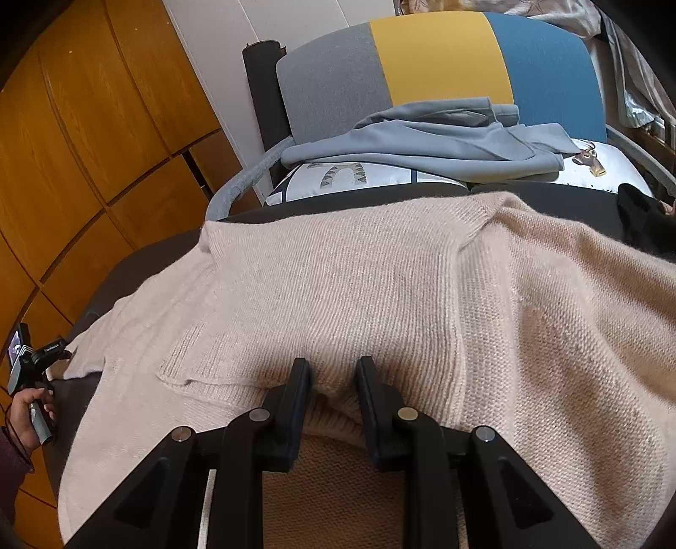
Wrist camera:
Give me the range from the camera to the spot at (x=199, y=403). Maybe 14.6 centimeters.
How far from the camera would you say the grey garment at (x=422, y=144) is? Depth: 48.9 centimeters.
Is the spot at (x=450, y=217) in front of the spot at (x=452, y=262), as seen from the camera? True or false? False.
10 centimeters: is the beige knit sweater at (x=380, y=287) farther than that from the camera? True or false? True.
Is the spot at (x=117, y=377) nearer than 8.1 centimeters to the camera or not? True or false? False.
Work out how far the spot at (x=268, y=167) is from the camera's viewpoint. Around 69.9 centimeters.
